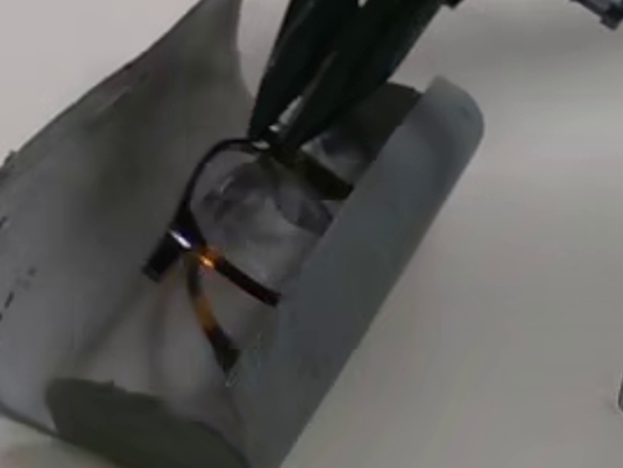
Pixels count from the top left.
**Question:** The spot at (380, 320) — depth?
**Answer:** 25 cm.

**Question:** Which lies at the greater depth: the spot at (208, 89) or the spot at (182, 287)?
**Answer:** The spot at (208, 89).

**Question:** Work out how far the spot at (384, 380) is from the camera's viewpoint.
**Answer:** 24 cm.

**Question:** What's the as-the-crow-flies distance from the spot at (380, 320) to the spot at (384, 380)?
**Answer:** 2 cm.

**Question:** the depth at the spot at (191, 43)?
**Answer:** 29 cm.

